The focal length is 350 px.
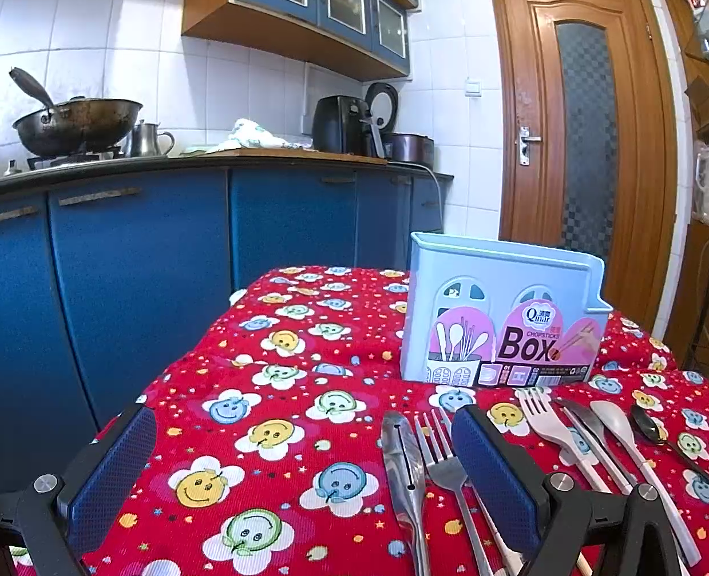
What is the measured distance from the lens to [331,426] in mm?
211

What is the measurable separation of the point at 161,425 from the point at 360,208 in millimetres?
984

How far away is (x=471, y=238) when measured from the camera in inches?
11.67

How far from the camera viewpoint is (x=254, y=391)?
24.3 cm

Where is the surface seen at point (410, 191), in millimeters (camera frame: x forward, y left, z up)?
(1356, -227, 379)

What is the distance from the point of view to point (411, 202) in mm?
1378

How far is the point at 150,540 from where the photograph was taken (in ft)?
0.36

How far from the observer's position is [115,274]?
0.53 m

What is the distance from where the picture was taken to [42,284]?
0.41m

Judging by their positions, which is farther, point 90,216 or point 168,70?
point 168,70

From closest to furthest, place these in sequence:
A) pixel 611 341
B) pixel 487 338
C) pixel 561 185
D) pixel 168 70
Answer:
pixel 487 338 → pixel 611 341 → pixel 168 70 → pixel 561 185

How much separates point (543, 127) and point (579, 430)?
1544 mm

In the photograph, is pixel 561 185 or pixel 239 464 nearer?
pixel 239 464

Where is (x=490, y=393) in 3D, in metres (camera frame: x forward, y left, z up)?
(0.250, -0.106, -0.079)

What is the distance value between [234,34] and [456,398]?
4.425ft

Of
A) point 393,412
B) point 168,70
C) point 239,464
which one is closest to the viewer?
point 239,464

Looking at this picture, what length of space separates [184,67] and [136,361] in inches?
39.96

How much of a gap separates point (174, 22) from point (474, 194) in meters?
1.48

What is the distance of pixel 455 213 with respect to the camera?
168.7cm

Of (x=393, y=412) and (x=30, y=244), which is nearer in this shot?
(x=393, y=412)

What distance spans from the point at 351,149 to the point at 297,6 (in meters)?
0.60

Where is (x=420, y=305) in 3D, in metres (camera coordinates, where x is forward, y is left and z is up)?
(0.261, -0.050, -0.012)

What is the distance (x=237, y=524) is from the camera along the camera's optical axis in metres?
0.13
